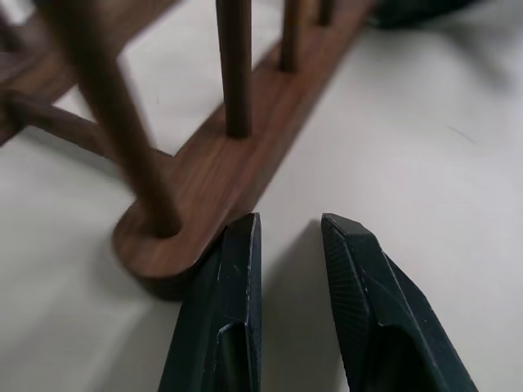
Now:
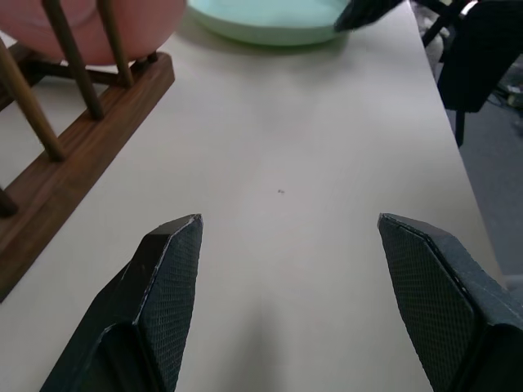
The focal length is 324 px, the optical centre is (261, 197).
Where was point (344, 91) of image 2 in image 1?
out of view
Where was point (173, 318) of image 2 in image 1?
on the gripper
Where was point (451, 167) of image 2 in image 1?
out of view
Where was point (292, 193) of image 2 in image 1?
[487, 147]
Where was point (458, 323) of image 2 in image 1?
on the gripper
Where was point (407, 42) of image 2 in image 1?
out of view
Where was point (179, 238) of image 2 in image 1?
on the gripper
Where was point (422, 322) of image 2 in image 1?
on the gripper
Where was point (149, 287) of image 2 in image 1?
on the gripper
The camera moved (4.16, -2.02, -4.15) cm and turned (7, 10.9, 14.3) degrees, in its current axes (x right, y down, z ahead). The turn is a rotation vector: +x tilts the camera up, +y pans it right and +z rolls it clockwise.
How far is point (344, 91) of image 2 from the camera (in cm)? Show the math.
Match in image 1: out of view, so can't triangulate
Estimated depth ~ 26.0 cm
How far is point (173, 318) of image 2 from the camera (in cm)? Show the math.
Match in image 1: it moves with the camera, so can't triangulate
Estimated depth ~ 7.3 cm
